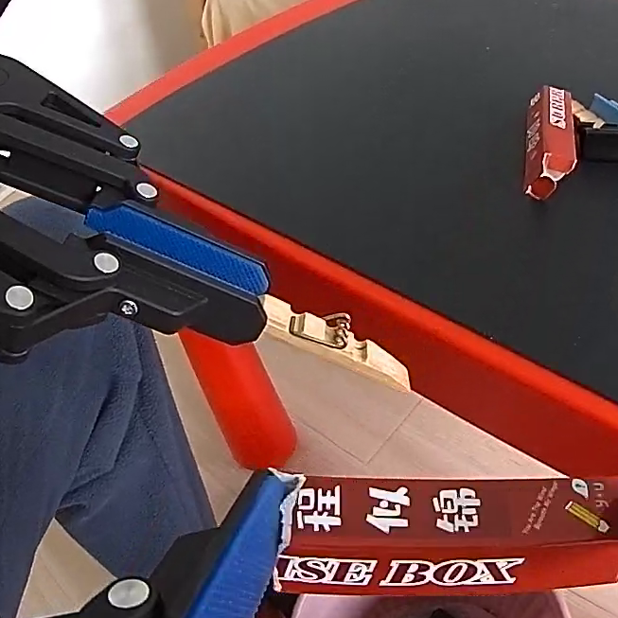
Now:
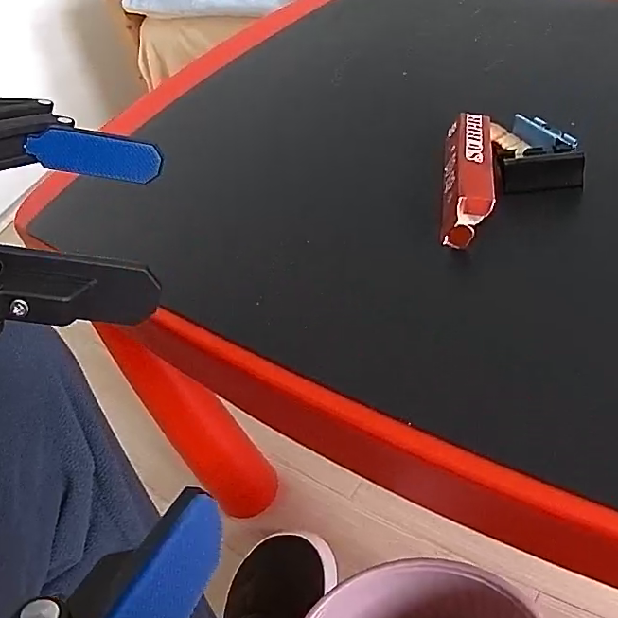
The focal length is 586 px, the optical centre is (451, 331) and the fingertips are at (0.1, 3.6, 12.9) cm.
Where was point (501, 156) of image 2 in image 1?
[580, 126]
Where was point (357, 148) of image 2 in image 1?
[439, 106]
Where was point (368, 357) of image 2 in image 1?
[451, 283]
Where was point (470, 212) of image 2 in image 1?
[554, 167]
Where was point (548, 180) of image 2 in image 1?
out of view
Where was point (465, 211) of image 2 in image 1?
[549, 166]
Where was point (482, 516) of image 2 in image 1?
[545, 439]
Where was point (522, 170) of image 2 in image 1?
[600, 141]
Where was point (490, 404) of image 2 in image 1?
[565, 336]
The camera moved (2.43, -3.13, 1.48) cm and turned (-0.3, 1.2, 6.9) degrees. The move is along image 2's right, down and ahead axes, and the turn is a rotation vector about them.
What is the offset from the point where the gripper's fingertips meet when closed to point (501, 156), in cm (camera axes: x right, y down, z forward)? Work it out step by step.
Match in image 1: (580, 126)
Lens distortion: too large to triangulate
Estimated depth ≈ 28.2 cm
Right of the camera ≈ 2.5 cm
Down from the camera ≈ -8.7 cm
From the fingertips = (right, down, depth) - fingertips = (2.5, -8.7, 28.2) - (0.1, 3.6, 12.9) = (2.4, -12.3, 15.3) cm
Would the fingertips close on that exact spot? no
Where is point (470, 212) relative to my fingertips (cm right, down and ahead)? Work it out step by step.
Match in image 1: (554, 167)
Lens distortion: too large to triangulate
Estimated depth ≈ 25.4 cm
Right of the camera = (x - centre x) × depth / focal length = (470 - 451) × 25.4 / 586 = 0.8 cm
Down from the camera = (y - centre y) × depth / focal length = (212 - 331) × 25.4 / 586 = -5.2 cm
From the fingertips = (right, down, depth) - fingertips = (0.8, -5.2, 25.4) - (0.1, 3.6, 12.9) = (0.7, -8.8, 12.5) cm
Would the fingertips close on that exact spot? no
